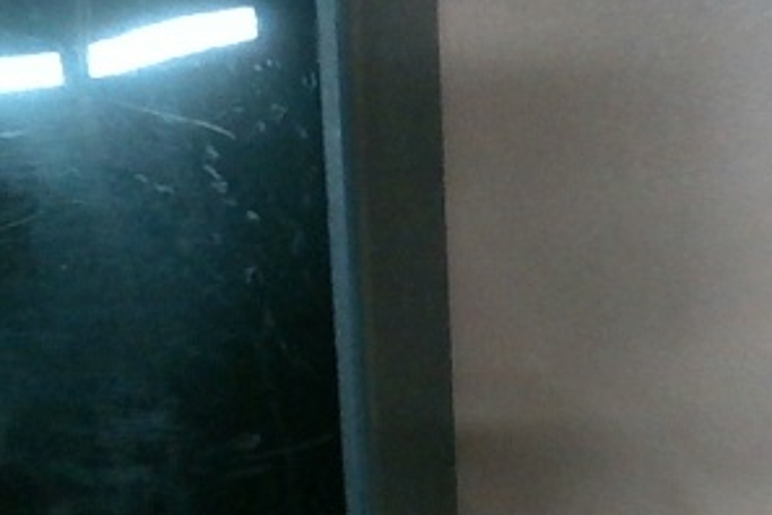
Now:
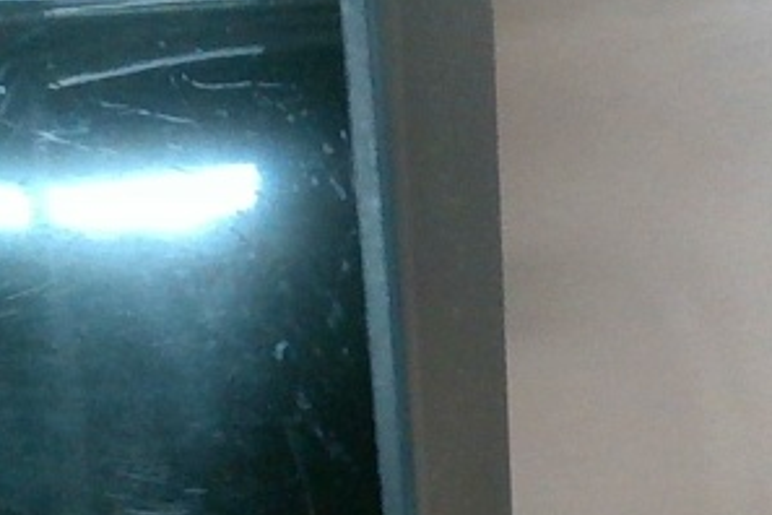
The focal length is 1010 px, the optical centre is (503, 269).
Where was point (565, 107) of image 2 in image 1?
out of view
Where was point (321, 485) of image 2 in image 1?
moved
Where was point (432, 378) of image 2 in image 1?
moved
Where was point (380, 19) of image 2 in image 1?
moved
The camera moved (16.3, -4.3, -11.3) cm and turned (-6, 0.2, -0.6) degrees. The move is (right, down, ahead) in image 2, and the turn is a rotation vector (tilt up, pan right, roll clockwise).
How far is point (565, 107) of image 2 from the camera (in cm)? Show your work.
Match in image 1: out of view, so can't triangulate
Estimated depth ≈ 31.8 cm
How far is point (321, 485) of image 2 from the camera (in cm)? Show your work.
Match in image 1: it moved, so can't triangulate
Estimated depth ≈ 24.6 cm
